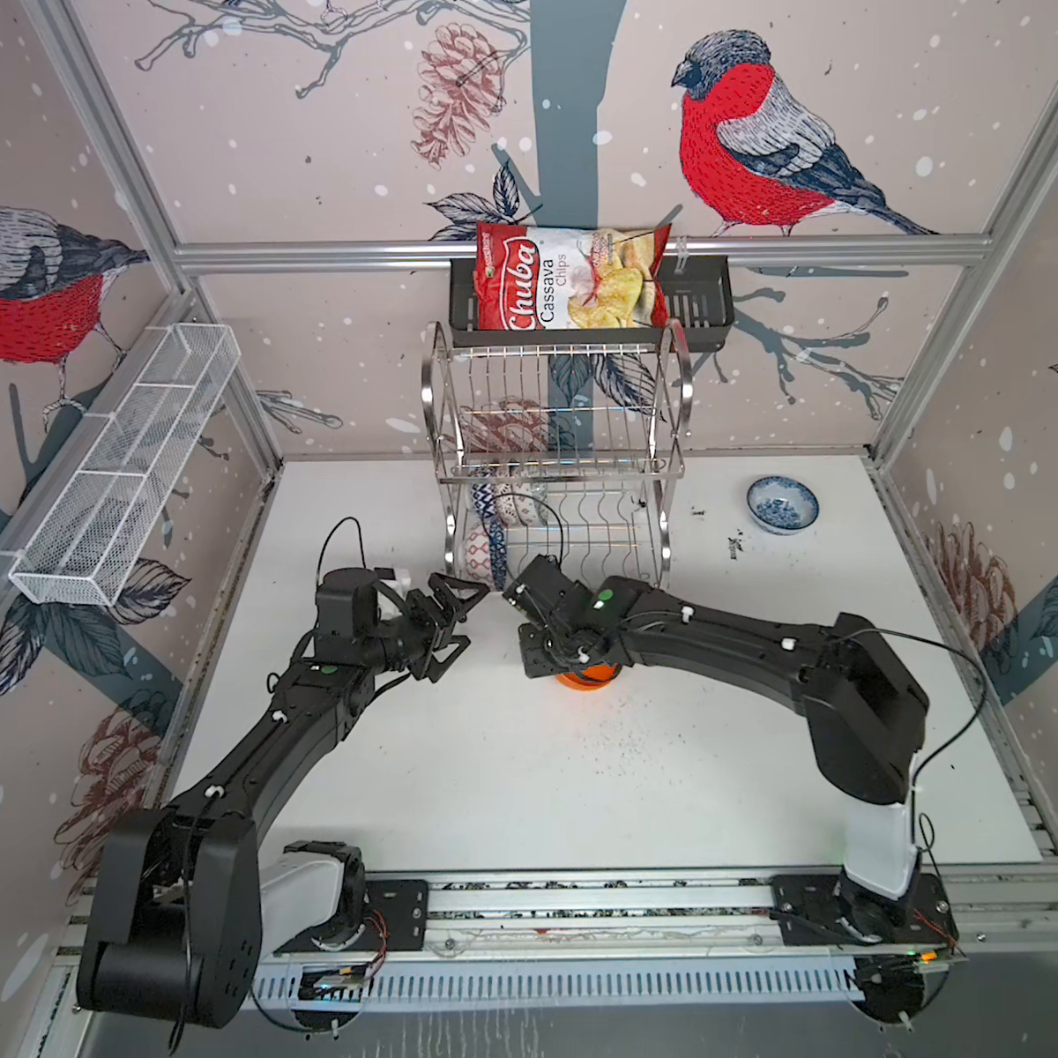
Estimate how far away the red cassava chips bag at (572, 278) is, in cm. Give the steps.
Actual size ≈ 14.6 cm
Opposite edges: (572, 223), (572, 332)
Size in the image = 332 − 223 = 109 px
Focal length ≈ 640 px
Depth = focal length × actual size / size in the image = 640 × 14.6 / 109 = 85.7 cm
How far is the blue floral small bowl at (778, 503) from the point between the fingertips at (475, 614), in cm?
60.8
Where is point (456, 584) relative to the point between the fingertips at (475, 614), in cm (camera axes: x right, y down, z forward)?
-1.9, -4.6, -5.2
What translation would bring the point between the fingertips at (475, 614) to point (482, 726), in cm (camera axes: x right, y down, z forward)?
0.4, 16.7, 5.2
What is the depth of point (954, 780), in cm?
85.6
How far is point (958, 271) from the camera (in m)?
1.011
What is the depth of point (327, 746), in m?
0.591
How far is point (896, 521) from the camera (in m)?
1.169
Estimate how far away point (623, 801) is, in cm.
83.5
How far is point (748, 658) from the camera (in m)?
0.532
